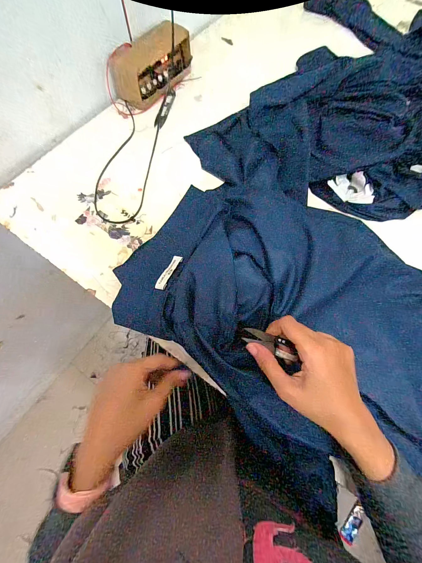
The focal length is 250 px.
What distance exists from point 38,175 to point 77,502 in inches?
20.89

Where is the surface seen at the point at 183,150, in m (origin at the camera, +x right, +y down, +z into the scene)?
(-0.058, -0.275, 0.515)

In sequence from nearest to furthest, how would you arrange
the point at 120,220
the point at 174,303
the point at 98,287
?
the point at 174,303 < the point at 98,287 < the point at 120,220

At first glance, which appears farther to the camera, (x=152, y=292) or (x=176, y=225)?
(x=176, y=225)

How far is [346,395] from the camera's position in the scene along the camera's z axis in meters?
0.251

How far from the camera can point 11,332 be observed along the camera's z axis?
0.787m

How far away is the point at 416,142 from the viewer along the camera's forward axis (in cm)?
48.8

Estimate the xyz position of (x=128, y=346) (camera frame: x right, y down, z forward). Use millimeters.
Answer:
(-374, 296, 1118)

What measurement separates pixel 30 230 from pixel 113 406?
35.8cm

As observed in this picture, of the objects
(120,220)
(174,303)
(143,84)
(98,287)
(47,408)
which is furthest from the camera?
(47,408)

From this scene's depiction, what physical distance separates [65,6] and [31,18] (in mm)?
63

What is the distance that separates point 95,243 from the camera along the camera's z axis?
1.449 ft

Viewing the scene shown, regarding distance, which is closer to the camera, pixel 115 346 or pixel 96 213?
pixel 96 213

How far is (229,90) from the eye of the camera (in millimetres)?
581

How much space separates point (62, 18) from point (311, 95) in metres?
0.470

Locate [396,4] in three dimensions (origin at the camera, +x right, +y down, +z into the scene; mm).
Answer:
(551, -820, 729)

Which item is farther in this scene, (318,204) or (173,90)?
(173,90)

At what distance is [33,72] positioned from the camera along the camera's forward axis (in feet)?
1.404

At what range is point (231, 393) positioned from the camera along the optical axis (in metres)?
0.318

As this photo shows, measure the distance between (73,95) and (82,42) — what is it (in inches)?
3.45

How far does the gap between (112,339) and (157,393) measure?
913mm

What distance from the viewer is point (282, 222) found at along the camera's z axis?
396 mm

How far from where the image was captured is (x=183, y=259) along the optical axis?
0.372m
